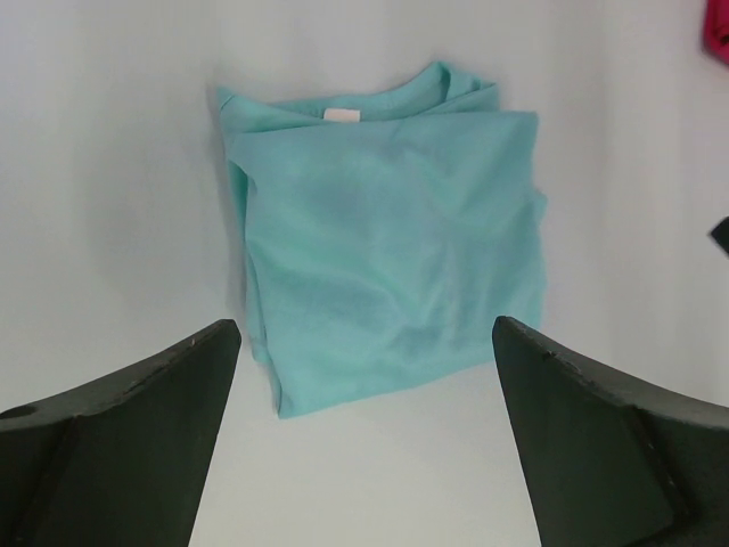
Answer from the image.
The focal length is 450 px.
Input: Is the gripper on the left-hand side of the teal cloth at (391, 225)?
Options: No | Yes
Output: Yes
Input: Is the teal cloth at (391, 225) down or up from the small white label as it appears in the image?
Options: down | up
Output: down
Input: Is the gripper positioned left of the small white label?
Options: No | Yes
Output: No
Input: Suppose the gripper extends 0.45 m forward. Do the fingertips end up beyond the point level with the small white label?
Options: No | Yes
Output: Yes
